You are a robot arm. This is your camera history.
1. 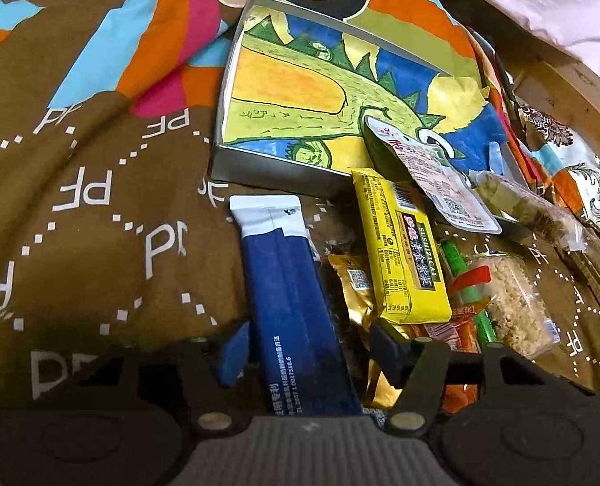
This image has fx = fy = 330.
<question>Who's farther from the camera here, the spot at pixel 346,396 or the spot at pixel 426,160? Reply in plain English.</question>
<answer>Of the spot at pixel 346,396 and the spot at pixel 426,160, the more remote from the camera is the spot at pixel 426,160.</answer>
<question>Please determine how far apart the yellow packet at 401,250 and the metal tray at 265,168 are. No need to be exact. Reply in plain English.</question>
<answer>As the crow flies, the yellow packet at 401,250 to the metal tray at 265,168 is 4 inches.</answer>
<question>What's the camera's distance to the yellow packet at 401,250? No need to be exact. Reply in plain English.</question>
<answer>The yellow packet at 401,250 sits 7 inches from the camera.</answer>
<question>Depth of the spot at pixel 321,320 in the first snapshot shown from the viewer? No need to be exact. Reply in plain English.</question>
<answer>The spot at pixel 321,320 in the first snapshot shown is at a depth of 6 inches.</answer>
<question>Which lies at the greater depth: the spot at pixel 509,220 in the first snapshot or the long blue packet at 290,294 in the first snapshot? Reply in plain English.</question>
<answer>Of the pair the spot at pixel 509,220 in the first snapshot and the long blue packet at 290,294 in the first snapshot, the one farther out is the spot at pixel 509,220 in the first snapshot.</answer>
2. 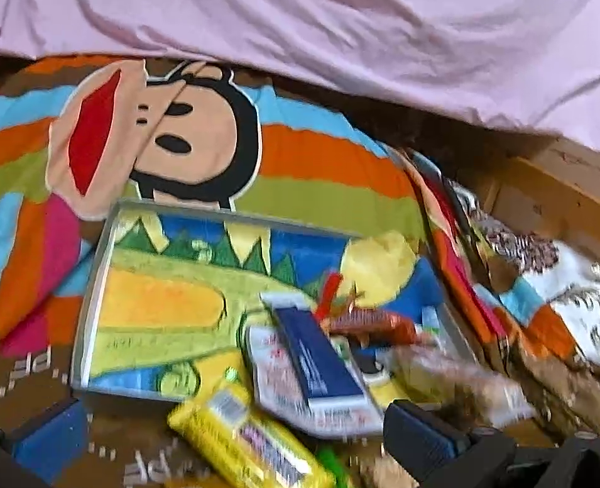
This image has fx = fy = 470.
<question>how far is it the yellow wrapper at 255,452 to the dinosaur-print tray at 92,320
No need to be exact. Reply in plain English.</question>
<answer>distance from the yellow wrapper at 255,452 to the dinosaur-print tray at 92,320 is roughly 7 inches</answer>
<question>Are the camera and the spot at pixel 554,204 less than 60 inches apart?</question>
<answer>Yep.</answer>
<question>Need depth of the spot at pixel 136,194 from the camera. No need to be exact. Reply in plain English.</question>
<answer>From the viewpoint of this photo, the spot at pixel 136,194 is 20 inches away.</answer>
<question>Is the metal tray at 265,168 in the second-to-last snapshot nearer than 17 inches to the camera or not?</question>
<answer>Yep.</answer>
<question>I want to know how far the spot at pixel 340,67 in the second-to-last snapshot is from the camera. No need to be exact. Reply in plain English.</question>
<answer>The distance from the camera to the spot at pixel 340,67 in the second-to-last snapshot is 13 inches.</answer>
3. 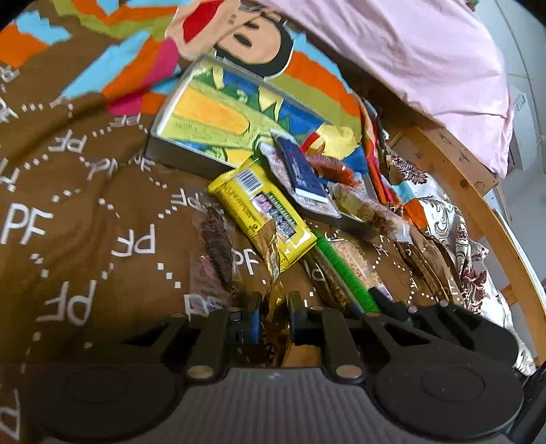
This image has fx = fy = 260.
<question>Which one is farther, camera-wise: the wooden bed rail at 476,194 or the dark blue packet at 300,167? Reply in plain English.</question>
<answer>Of the wooden bed rail at 476,194 and the dark blue packet at 300,167, the one sitting further away is the wooden bed rail.</answer>
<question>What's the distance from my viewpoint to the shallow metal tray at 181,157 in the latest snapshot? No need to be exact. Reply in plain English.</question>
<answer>Relative to the camera, the shallow metal tray at 181,157 in the latest snapshot sits at a depth of 9 inches.</answer>
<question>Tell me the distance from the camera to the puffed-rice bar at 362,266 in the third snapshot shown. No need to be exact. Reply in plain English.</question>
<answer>Along the camera's viewing axis, the puffed-rice bar at 362,266 in the third snapshot shown is 11 inches out.</answer>
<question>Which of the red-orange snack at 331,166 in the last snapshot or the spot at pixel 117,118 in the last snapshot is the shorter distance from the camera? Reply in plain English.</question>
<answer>Between the spot at pixel 117,118 in the last snapshot and the red-orange snack at 331,166 in the last snapshot, the nearer to the camera turns out to be the spot at pixel 117,118 in the last snapshot.</answer>
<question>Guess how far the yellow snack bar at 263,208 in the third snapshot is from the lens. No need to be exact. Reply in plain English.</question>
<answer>From where the picture was taken, the yellow snack bar at 263,208 in the third snapshot is about 9 inches away.</answer>
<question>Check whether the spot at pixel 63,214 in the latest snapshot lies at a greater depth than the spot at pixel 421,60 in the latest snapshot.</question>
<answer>Nope.</answer>
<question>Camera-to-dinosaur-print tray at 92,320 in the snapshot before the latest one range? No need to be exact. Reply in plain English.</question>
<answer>The distance from the camera to the dinosaur-print tray at 92,320 in the snapshot before the latest one is 14 inches.</answer>
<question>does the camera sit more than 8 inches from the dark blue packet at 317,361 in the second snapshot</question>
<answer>Yep.</answer>
